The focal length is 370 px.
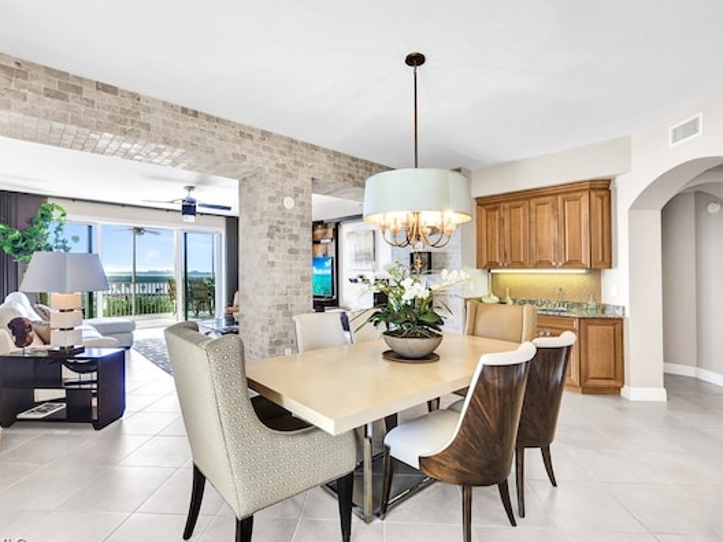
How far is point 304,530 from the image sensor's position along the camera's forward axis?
1.87 meters

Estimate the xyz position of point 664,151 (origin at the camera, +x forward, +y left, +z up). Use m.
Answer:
(3.29, -2.72, 1.08)

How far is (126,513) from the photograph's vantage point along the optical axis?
2013 mm

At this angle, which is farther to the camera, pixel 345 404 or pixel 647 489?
pixel 647 489

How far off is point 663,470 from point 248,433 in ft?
8.62

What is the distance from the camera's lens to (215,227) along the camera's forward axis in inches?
352

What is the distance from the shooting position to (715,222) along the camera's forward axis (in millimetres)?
4176

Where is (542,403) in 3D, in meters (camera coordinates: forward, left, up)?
(2.00, -0.98, -0.71)

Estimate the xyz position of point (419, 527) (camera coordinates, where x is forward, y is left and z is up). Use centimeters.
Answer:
(188, -29, -129)

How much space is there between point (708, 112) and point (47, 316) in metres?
7.62

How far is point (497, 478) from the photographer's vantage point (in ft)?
5.49

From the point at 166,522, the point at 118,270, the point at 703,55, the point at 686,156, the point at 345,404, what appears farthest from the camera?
the point at 118,270

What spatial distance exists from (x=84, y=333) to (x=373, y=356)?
4.64 m

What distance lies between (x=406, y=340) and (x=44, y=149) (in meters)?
4.79

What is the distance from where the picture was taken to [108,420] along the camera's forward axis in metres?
3.22

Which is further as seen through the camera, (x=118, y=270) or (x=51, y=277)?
(x=118, y=270)

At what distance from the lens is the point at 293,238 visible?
4.05 meters

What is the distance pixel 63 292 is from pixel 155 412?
51.6 inches

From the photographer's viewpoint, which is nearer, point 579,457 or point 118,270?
point 579,457

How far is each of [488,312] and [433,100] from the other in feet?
6.08

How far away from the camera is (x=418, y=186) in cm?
218

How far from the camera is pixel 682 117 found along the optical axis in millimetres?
3077

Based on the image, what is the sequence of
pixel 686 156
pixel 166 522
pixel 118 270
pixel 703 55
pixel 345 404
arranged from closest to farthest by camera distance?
pixel 345 404 < pixel 166 522 < pixel 703 55 < pixel 686 156 < pixel 118 270
